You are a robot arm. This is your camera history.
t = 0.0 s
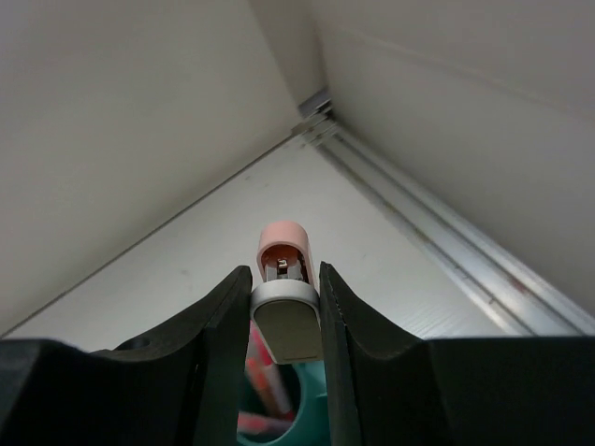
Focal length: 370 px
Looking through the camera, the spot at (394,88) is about seventeen inches away.
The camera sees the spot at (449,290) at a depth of fourteen inches.
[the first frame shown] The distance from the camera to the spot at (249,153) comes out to twenty-five inches.
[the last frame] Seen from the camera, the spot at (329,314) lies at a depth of four inches.
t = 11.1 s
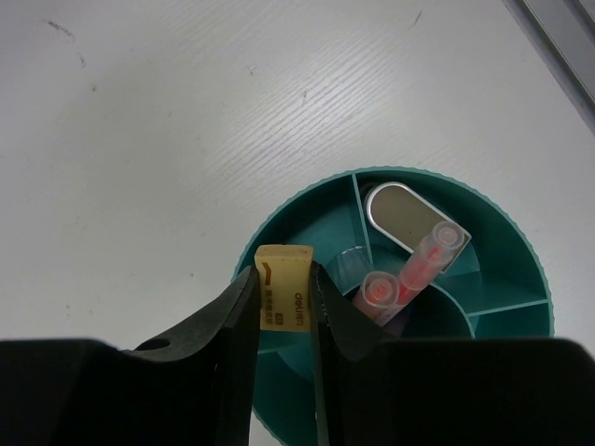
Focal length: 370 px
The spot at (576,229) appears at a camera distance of ten inches.
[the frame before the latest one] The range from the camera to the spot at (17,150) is eighteen inches.
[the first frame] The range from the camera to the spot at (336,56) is twenty-one inches.
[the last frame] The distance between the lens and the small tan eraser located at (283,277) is five inches.
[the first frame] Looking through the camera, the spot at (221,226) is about twenty-two inches away.
